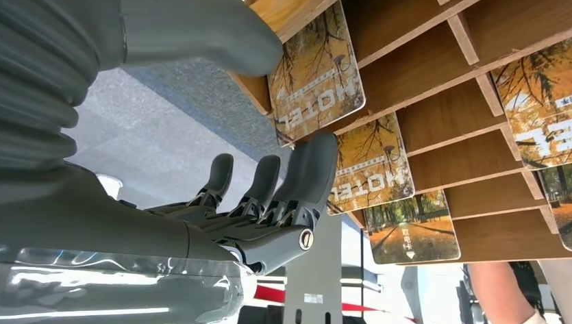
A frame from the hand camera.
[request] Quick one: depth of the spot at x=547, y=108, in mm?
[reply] 122 mm.
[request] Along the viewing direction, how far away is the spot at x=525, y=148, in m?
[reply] 0.126 m.
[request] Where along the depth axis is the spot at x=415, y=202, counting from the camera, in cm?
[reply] 20.3 cm.
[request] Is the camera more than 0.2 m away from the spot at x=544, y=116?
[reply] No.
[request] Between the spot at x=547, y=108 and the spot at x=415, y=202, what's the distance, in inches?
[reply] 3.8 in.
